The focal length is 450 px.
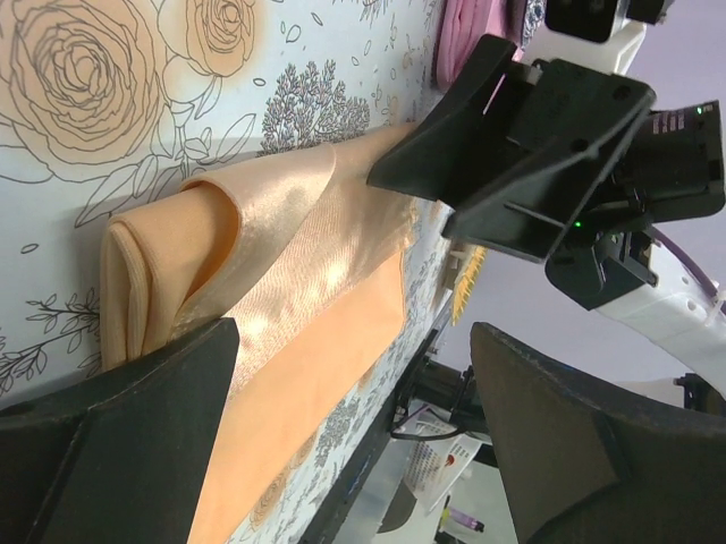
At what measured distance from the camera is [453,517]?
293.3cm

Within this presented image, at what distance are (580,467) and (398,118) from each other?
216 millimetres

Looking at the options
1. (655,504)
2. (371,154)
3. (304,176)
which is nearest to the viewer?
(655,504)

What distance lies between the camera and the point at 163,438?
0.097m

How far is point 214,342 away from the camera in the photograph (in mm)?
131

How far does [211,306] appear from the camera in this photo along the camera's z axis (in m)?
0.126

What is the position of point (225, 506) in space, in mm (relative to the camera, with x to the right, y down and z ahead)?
(-52, 94, 180)

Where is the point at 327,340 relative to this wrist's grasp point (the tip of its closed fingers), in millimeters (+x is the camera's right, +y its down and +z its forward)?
(-14, 18, 100)

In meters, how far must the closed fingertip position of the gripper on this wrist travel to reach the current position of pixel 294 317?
0.044

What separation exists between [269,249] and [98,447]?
73 millimetres

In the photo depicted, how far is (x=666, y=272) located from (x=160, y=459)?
0.386 m

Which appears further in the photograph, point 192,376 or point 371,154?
point 371,154

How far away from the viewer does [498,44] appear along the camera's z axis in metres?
0.251

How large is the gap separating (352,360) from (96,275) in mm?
208

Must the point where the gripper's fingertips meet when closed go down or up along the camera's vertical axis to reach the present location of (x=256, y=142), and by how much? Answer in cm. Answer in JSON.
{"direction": "up", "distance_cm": 6.0}

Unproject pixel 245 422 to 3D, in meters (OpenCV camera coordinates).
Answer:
(-0.045, 0.060, 0.183)

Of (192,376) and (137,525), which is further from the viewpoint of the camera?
(192,376)

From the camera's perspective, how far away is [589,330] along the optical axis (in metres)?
0.793

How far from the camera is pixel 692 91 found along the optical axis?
2.044 ft

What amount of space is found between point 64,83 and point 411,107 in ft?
0.704

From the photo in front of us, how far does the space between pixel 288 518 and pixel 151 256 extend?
273 millimetres

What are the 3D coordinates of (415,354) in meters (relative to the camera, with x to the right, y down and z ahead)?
(0.087, 0.110, 0.629)

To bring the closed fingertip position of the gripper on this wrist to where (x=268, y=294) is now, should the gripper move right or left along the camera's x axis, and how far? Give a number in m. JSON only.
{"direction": "left", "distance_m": 0.030}

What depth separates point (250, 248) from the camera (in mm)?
121

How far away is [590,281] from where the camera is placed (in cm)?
33.7

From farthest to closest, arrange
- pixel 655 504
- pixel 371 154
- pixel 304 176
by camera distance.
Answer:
pixel 371 154, pixel 304 176, pixel 655 504

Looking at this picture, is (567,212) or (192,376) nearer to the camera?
(192,376)
